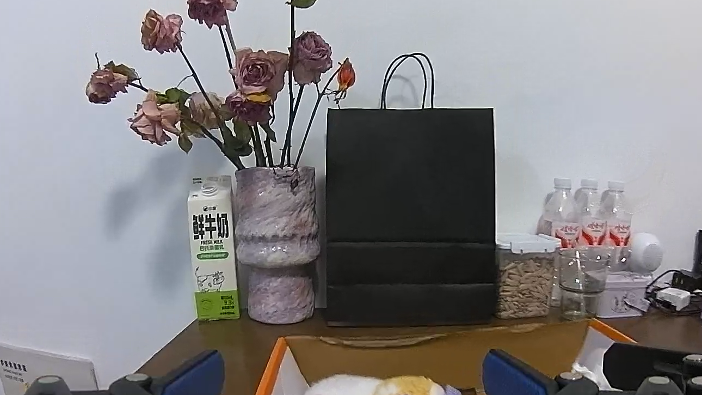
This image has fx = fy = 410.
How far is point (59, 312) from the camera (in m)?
0.756
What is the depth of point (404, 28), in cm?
63.5
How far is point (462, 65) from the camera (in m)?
0.642
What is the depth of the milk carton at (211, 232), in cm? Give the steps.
True size ≈ 22.9 cm
Edge pixels: (208, 177), (217, 318)
Apparent size = √((217 − 208)² + (318 − 177)²) = 141 px
Distance from the camera = focal length × true size ÷ apparent size = 410 × 22.9 ÷ 141 = 66.6 cm
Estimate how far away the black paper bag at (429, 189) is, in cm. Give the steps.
True size ≈ 24.6 cm
Edge pixels: (326, 189), (494, 189)
Apparent size = 494 − 326 = 168 px
Distance from the camera = focal length × true size ÷ apparent size = 410 × 24.6 ÷ 168 = 60.0 cm
